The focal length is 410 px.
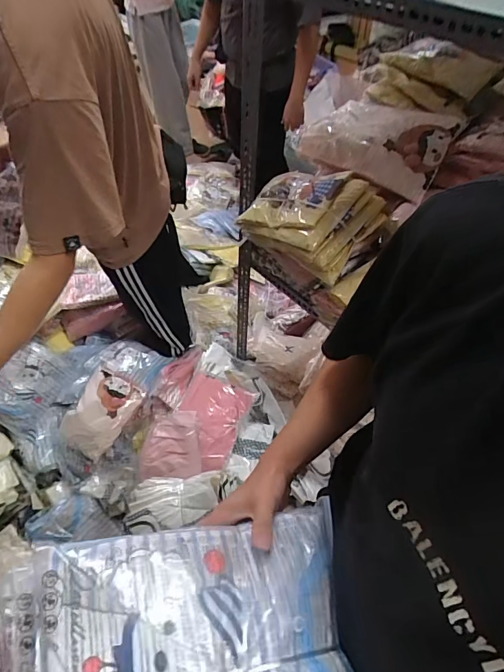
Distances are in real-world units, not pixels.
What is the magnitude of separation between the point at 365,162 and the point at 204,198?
1.352m

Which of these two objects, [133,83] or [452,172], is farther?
[452,172]

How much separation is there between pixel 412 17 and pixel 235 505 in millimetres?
642

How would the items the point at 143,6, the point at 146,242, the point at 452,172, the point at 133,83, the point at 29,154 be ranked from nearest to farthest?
1. the point at 29,154
2. the point at 133,83
3. the point at 452,172
4. the point at 146,242
5. the point at 143,6

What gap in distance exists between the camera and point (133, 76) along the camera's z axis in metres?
0.755

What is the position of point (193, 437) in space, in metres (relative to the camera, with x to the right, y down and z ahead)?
(-0.173, 0.301, 1.203)

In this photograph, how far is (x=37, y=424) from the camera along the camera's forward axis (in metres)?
1.355

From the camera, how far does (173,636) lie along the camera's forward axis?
0.326 meters

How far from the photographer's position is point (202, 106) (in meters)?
2.507

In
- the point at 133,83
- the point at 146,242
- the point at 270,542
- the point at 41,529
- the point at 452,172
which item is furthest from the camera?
the point at 41,529

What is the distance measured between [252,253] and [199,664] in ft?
2.894

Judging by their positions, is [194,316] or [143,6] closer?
[194,316]

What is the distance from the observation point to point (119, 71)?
704mm

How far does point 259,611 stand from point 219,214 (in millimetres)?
1841

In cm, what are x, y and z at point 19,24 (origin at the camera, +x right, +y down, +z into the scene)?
(-28.4, -38.1, 49.6)

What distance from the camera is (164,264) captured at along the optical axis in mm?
1727

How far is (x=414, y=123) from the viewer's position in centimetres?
88.1

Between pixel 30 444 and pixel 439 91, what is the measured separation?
1525 millimetres

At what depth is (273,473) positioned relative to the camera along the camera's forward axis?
0.477m

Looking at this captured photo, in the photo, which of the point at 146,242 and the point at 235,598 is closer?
the point at 235,598

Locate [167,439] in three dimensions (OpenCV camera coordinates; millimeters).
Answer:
(-252, 309, 1210)

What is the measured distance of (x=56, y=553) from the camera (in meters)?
0.348

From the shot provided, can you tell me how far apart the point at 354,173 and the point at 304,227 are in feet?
0.550
